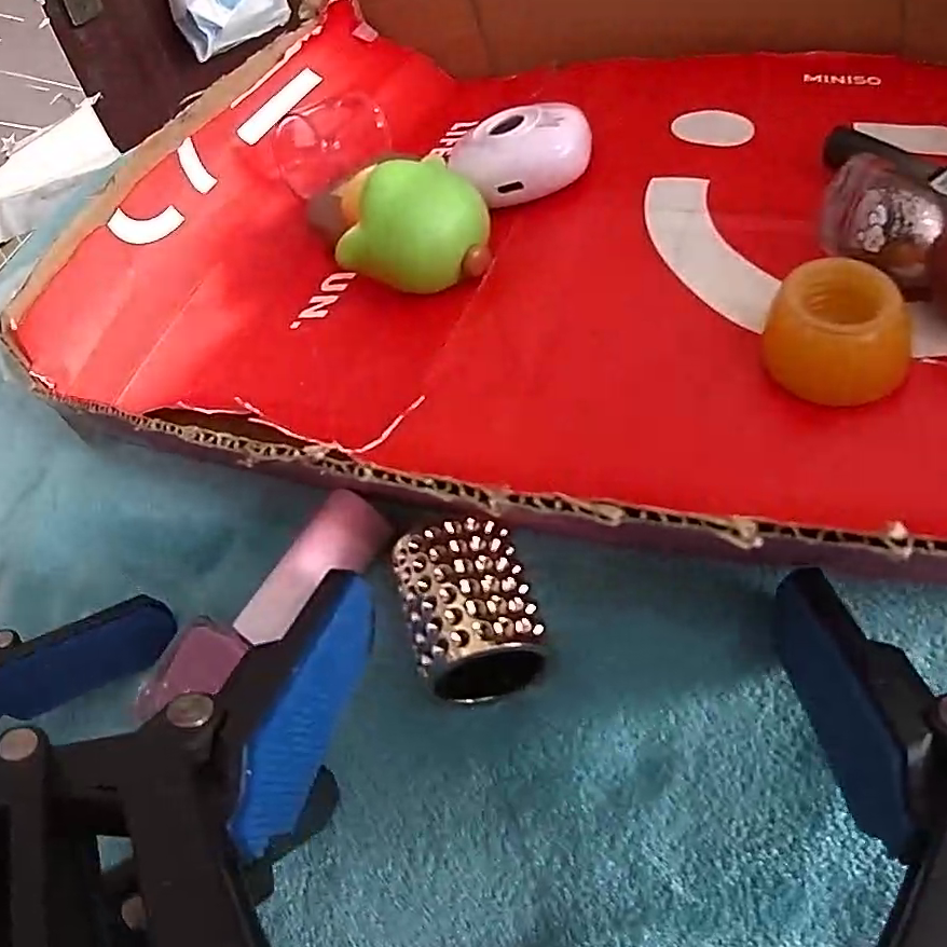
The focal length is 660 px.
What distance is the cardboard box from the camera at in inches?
3.6 in
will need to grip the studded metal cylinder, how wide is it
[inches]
0.9 in
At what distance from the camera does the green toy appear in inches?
7.2 in
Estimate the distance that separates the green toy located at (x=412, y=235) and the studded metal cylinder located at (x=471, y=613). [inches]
4.5 in
